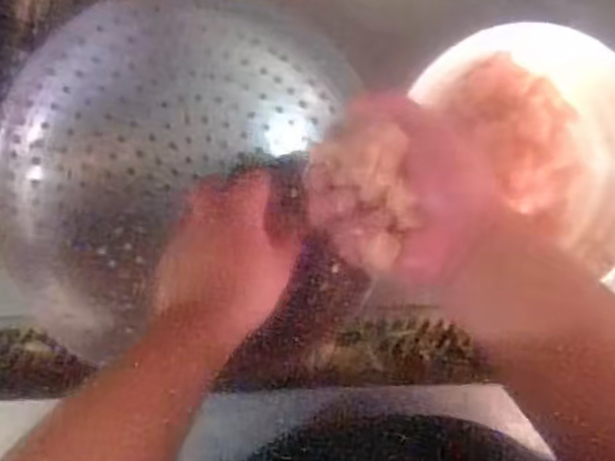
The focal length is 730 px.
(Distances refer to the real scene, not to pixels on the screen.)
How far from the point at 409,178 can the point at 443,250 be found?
0.046m

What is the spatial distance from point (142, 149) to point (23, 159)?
9.4cm

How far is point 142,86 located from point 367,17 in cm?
20.7

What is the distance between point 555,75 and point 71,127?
0.380 m

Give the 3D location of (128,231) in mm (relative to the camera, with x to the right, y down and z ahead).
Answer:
(-149, 2, 611)

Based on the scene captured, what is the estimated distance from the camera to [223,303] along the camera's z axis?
1.728ft

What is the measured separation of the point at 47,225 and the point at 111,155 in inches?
2.98

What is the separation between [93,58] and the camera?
563mm

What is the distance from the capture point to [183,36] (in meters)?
0.573

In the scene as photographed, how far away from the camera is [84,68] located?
0.563 metres

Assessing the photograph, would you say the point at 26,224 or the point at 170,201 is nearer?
the point at 26,224

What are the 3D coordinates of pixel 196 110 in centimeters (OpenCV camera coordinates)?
(-9.0, -9.6, 60.6)

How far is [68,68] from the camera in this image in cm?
55.6

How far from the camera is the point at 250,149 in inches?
24.10

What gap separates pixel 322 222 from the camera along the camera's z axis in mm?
446

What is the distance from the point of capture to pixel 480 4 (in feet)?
2.119

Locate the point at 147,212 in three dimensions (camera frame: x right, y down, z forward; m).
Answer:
(-0.133, -0.014, 0.616)

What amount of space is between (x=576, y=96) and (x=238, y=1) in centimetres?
27.2

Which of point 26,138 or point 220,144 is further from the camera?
point 220,144

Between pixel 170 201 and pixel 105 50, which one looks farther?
pixel 170 201

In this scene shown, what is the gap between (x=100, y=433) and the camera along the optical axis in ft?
1.517
